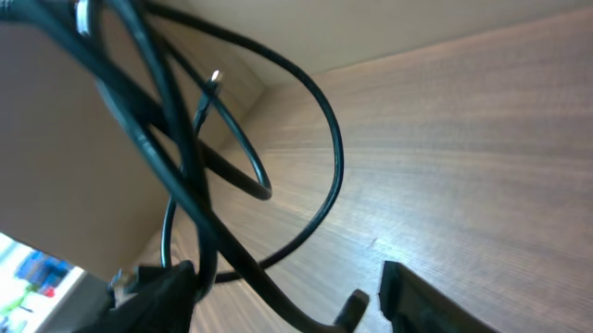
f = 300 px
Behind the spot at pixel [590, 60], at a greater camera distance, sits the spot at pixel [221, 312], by 15 cm.
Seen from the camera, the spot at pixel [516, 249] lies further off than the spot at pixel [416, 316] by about 19 cm.
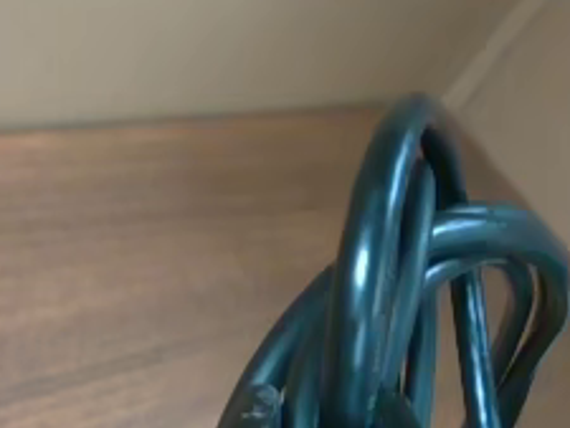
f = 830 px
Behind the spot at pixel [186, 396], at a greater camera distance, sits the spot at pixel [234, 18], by 13 cm.
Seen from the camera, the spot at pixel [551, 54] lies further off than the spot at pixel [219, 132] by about 13 cm.
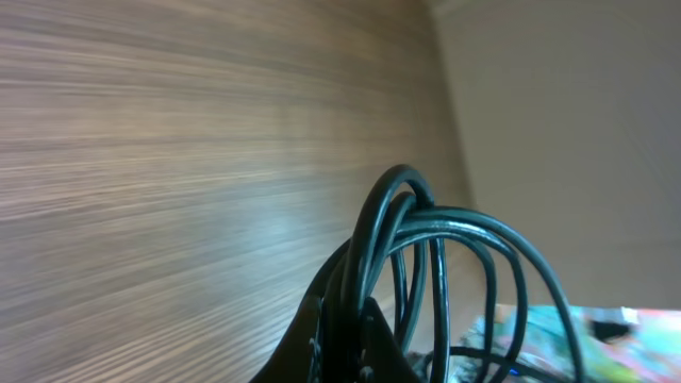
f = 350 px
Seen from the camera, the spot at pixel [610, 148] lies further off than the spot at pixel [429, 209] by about 58 cm.
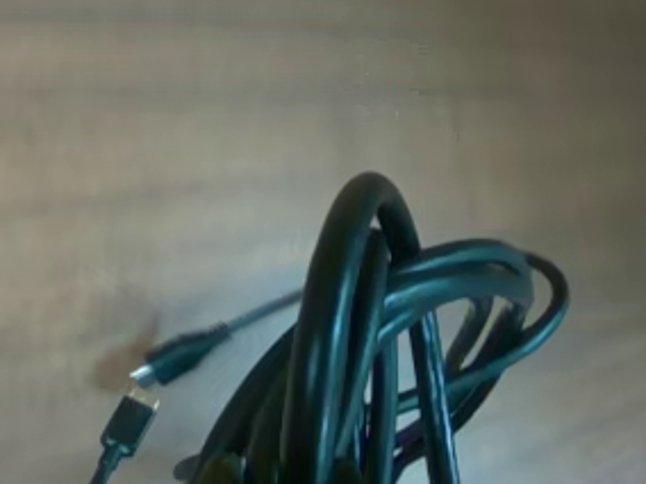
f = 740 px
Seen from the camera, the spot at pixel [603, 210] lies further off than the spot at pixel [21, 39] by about 27 cm.
